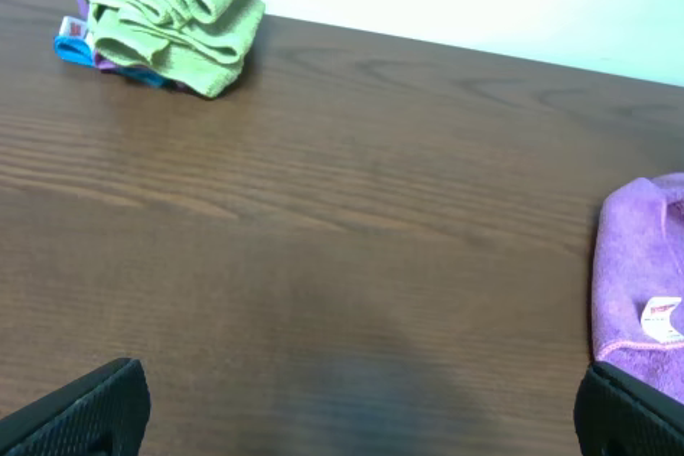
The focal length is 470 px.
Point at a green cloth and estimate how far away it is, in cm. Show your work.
Location: (176, 13)
Opposite edges: (90, 27), (257, 27)
Apparent size = 257 - 90 = 167 px
Real size ≈ 13.9 cm
Depth = focal length × real size / apparent size = 470 × 13.9 / 167 = 39.1 cm
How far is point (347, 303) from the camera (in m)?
0.282
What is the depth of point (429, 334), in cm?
27.7
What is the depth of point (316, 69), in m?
0.485
